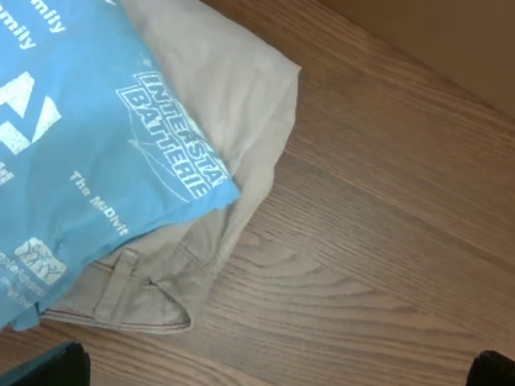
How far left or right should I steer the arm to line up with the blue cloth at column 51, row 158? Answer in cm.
Should be 15.1 centimetres to the left.
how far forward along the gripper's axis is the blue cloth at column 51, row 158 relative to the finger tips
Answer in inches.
About 7.2 inches.
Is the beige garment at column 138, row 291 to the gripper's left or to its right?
It's left for the beige garment at column 138, row 291.
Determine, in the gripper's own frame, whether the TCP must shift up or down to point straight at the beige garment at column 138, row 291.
Go down.
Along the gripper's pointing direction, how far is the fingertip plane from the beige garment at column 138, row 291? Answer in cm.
The beige garment at column 138, row 291 is 17.6 centimetres ahead.
